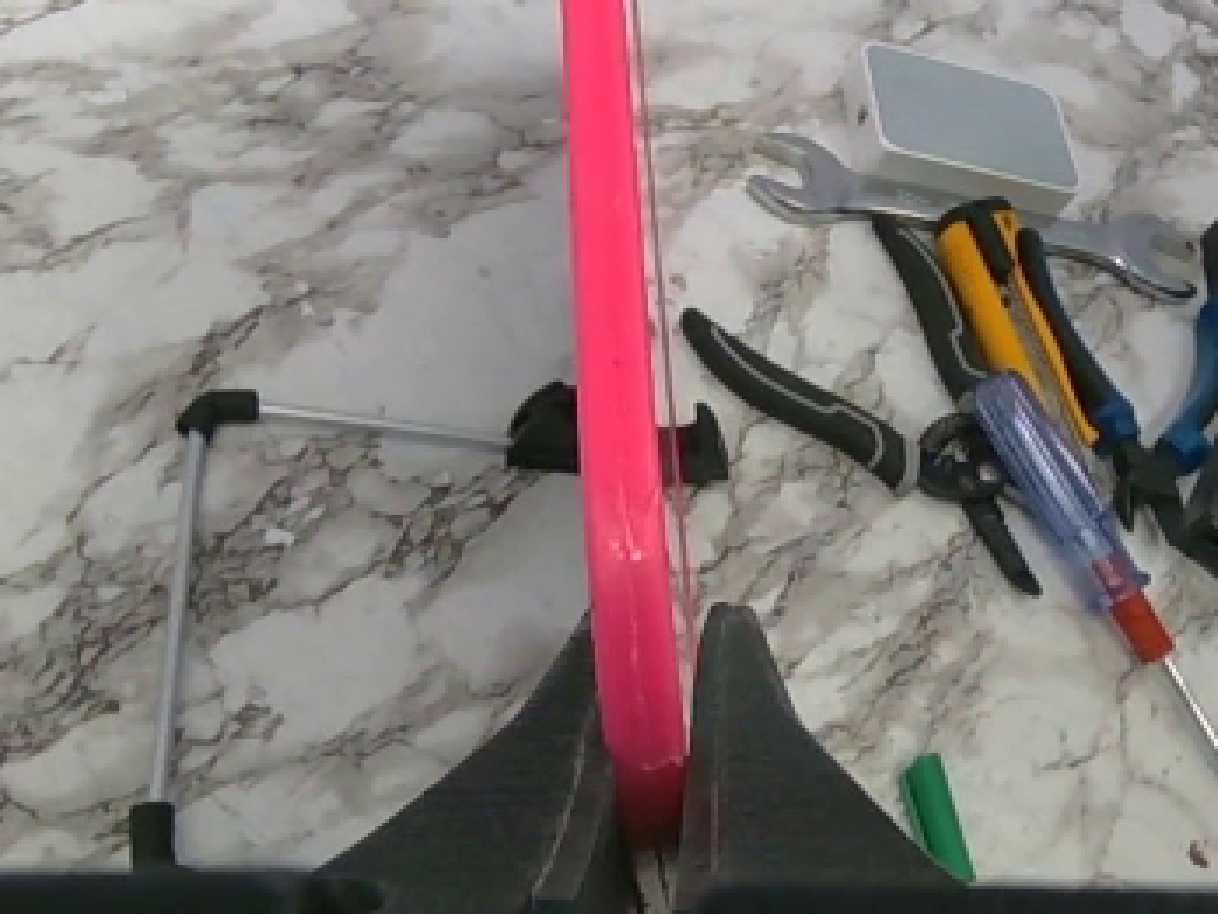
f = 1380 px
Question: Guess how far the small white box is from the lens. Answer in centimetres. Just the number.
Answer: 60

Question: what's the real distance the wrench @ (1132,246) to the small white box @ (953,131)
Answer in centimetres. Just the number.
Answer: 10

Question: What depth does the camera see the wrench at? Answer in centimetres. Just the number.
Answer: 63

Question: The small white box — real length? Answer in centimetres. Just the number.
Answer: 11

